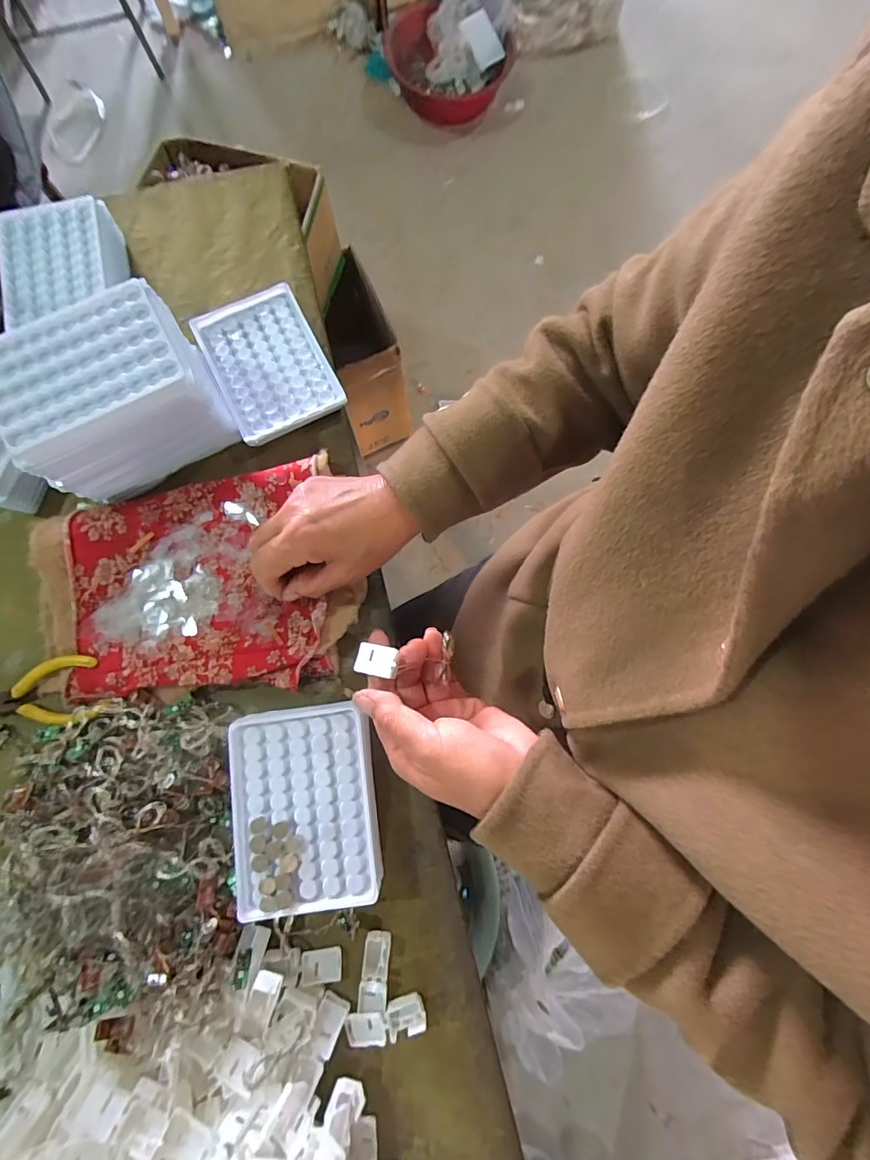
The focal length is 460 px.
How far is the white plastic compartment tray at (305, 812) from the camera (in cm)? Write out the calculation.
Edges: (305, 707), (305, 915)
Real size ≈ 14.8 cm
Apparent size = 915 - 707 = 208 px
Depth = focal length * real size / apparent size = 460 * 14.8 / 208 = 32.7 cm
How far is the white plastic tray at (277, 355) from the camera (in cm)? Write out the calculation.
Edges: (241, 300), (300, 428)
Real size ≈ 12.5 cm
Apparent size = sqrt((300 - 241)^2 + (428 - 300)^2) = 141 px
Depth = focal length * real size / apparent size = 460 * 12.5 / 141 = 40.8 cm
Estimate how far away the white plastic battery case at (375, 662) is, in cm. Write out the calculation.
Edges: (356, 656), (397, 665)
Real size ≈ 2.7 cm
Apparent size = sqrt((397 - 356)^2 + (665 - 656)^2) = 42 px
Depth = focal length * real size / apparent size = 460 * 2.7 / 42 = 29.6 cm
